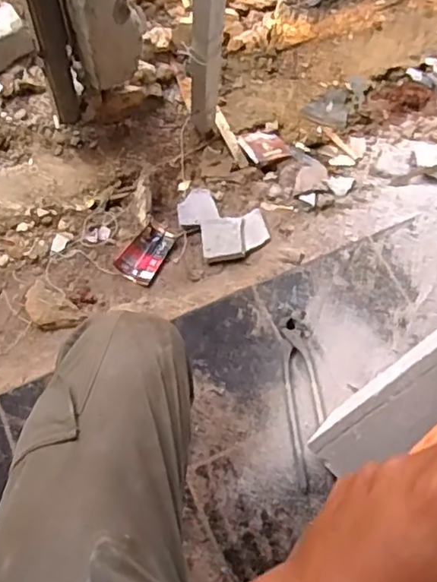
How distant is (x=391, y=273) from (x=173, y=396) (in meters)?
0.472

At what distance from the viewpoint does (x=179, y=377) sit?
0.582 metres

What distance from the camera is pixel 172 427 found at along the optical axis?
0.545 meters

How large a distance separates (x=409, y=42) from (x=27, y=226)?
0.854 metres

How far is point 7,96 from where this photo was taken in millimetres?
1087

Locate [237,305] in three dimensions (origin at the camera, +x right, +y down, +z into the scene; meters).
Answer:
(0.026, 0.020, 0.867)

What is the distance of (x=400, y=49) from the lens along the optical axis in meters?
1.212

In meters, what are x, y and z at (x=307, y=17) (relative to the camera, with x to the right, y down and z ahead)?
(0.180, -0.561, 1.194)

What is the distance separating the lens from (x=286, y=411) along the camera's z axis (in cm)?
82.5

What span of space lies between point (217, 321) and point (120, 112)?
18.51 inches

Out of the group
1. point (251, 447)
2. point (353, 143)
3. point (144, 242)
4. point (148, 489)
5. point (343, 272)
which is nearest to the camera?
point (148, 489)

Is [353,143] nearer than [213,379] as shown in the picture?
No

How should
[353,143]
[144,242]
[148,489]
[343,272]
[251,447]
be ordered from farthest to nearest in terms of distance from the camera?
[353,143], [144,242], [343,272], [251,447], [148,489]

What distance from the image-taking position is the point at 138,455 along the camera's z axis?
0.509 m

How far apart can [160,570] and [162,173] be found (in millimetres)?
744

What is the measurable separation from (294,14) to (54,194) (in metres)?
0.611

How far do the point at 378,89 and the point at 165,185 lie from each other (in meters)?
0.479

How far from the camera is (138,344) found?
0.558 metres

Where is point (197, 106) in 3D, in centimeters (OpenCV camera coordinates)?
(-3.9, -33.0, 103.2)

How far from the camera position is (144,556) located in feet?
1.566

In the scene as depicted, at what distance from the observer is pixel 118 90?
3.368ft

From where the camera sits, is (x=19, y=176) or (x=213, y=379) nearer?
(x=213, y=379)
